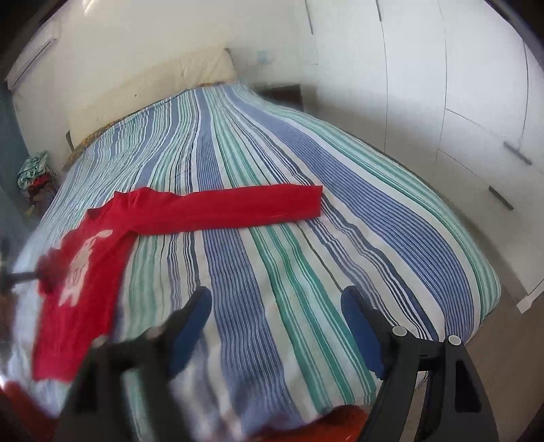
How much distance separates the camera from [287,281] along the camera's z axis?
0.221 metres

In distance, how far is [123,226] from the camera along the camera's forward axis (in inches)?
13.95

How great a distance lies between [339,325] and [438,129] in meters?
0.993

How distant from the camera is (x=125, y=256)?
0.307 meters

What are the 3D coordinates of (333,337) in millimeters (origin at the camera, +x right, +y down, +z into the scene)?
(49, 88, 157)

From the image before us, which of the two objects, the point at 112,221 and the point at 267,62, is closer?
the point at 112,221

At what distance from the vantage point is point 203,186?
0.417 metres

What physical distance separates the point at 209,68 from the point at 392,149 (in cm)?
147.9

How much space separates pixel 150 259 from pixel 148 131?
1246 millimetres

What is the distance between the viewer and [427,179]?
0.839 meters

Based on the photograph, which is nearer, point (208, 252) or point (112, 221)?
point (208, 252)

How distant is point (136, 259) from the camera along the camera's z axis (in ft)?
0.992

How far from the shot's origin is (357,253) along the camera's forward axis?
8.57 inches

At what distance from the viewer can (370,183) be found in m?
0.280

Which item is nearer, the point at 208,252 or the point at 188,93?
the point at 208,252

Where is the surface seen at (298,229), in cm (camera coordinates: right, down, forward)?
(2.9, -0.5, 27.3)

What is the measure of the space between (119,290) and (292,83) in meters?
2.078
